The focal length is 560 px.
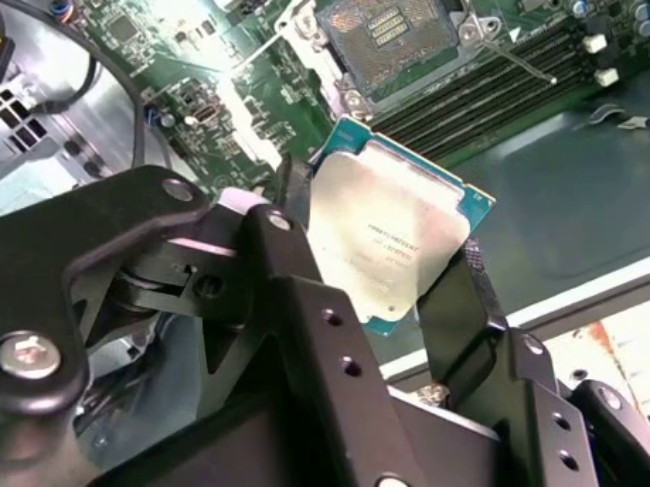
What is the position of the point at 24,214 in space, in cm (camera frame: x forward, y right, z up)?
(8.1, -4.3, 0.4)

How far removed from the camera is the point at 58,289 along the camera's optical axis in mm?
72

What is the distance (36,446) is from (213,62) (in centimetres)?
28.1

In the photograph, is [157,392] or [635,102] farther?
[157,392]

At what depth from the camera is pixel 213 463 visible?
0.206 ft

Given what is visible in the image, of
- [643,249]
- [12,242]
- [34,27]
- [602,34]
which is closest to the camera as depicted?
[12,242]

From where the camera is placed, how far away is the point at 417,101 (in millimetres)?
317

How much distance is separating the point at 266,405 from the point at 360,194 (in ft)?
0.246

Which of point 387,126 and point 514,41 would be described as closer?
point 514,41

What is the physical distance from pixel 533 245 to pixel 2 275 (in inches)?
8.80

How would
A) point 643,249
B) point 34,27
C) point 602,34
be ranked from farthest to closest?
point 34,27 > point 602,34 > point 643,249

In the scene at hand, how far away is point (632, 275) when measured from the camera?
0.197 meters

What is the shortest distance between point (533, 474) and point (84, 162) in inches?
13.27

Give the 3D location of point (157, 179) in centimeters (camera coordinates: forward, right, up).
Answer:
(10.5, -3.1, 1.2)

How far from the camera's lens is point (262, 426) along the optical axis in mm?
71

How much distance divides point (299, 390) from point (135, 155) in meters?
0.248

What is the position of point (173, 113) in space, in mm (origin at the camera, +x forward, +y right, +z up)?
(329, -88, 75)

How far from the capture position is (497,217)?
0.281 meters

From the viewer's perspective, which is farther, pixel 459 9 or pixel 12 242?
pixel 459 9

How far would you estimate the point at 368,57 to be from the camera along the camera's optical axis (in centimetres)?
30.4

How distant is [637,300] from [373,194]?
12.5 centimetres

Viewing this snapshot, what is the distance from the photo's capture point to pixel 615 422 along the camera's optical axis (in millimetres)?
104

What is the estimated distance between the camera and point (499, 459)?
87 mm
